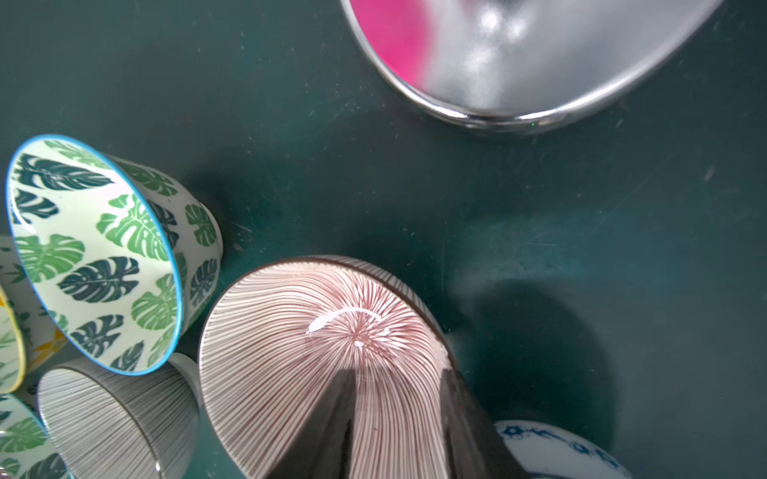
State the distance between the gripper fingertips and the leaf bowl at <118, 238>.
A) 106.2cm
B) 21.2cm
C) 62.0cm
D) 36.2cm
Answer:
B
